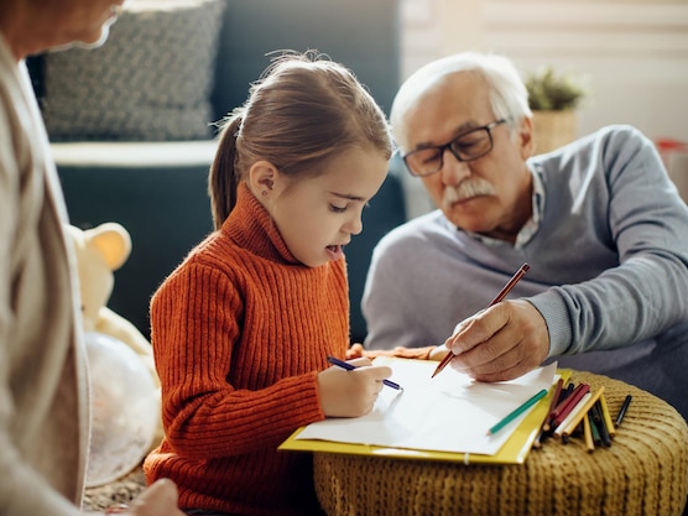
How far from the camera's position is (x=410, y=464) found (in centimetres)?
89

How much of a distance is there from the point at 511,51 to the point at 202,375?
298cm

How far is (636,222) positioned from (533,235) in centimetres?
20

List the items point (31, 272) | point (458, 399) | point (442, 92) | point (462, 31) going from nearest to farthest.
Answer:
point (31, 272)
point (458, 399)
point (442, 92)
point (462, 31)

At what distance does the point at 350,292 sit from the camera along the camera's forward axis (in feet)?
7.58

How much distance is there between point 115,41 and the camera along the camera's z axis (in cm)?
275

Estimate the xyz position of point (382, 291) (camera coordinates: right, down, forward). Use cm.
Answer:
(8, 7, 184)

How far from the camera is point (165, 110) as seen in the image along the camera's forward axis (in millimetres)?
2781

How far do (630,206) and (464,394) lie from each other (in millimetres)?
684

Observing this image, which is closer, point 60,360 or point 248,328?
point 60,360

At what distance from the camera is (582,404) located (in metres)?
1.01

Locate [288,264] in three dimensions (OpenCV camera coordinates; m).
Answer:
(-0.07, 0.01, 1.15)

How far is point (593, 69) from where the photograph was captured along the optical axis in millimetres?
3682

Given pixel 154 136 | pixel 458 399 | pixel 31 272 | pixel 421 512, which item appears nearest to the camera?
pixel 31 272

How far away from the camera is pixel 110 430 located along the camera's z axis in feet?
5.37

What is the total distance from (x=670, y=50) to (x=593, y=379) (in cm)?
294

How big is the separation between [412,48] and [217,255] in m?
2.71

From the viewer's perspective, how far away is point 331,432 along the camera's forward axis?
0.92 meters

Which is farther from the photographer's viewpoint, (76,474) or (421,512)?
(421,512)

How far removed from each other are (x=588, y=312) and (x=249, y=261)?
0.51 m

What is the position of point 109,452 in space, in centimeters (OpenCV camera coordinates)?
(-46, 38, 165)

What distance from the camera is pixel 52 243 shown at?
2.11ft

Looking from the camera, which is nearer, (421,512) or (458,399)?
(421,512)
